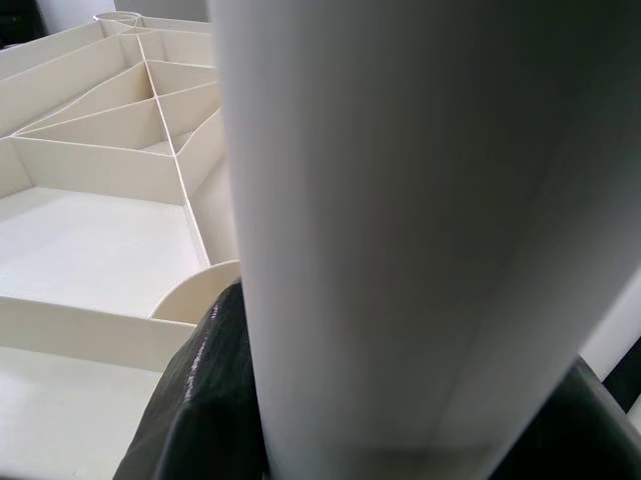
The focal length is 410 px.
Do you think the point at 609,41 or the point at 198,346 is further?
the point at 198,346

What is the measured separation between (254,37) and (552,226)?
0.040 metres

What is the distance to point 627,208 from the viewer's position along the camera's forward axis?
5.0 cm

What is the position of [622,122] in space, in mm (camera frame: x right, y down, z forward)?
(32, -12, 43)

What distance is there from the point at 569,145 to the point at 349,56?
2.5 cm

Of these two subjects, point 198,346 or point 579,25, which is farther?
point 198,346

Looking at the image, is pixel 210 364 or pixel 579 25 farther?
pixel 210 364

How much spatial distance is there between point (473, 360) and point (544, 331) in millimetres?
11

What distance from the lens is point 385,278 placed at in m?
0.050

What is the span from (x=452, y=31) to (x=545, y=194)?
0.83 inches

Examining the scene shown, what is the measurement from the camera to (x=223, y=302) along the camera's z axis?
0.227 ft

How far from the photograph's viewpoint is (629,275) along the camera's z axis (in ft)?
0.199

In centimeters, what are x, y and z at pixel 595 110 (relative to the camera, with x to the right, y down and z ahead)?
(2.8, -1.3, 4.2)

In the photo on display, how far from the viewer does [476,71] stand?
0.038 metres

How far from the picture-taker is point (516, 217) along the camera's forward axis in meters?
0.046

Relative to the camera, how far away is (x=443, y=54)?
1.49 inches

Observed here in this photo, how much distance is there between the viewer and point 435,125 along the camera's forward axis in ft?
0.133

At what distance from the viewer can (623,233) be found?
53 millimetres

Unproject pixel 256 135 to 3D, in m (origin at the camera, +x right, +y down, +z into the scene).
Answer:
(-0.008, -0.012, 0.049)

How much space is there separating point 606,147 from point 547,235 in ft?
0.037

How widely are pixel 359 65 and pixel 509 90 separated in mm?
15
